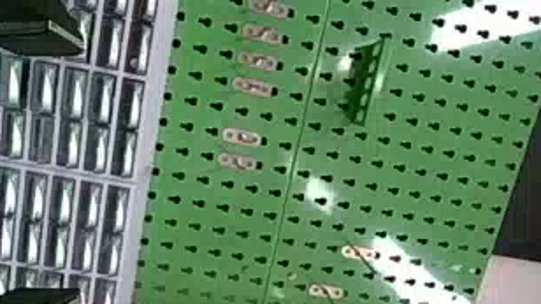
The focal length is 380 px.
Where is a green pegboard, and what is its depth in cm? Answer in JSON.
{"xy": [382, 185], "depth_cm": 78.6}
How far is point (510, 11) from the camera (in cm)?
74.1
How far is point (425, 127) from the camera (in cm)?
76.9
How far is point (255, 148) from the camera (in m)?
0.750
